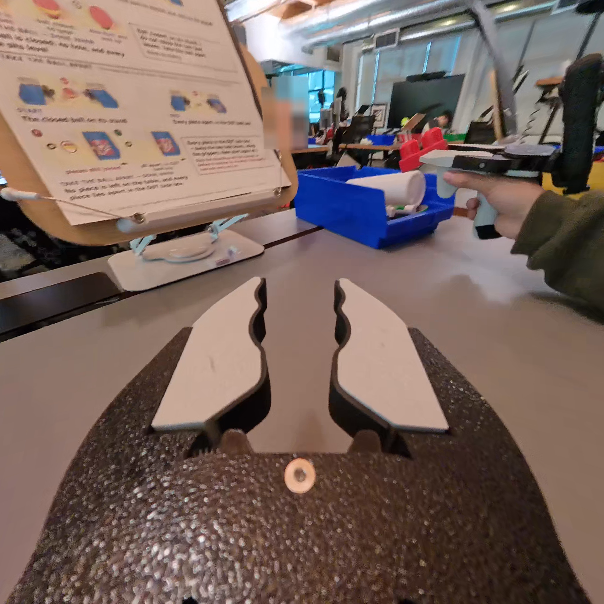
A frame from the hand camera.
**Question:** Who is nearer to the camera, point [30, 463] or point [86, 256]?
A: point [30, 463]
B: point [86, 256]
**Answer:** A

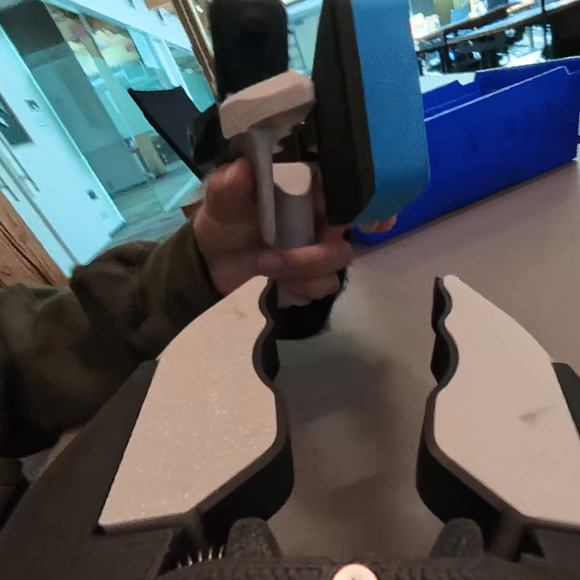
**Question:** Who is nearer to the camera, point [106, 305] or point [151, 443]?
A: point [151, 443]
B: point [106, 305]
**Answer:** A

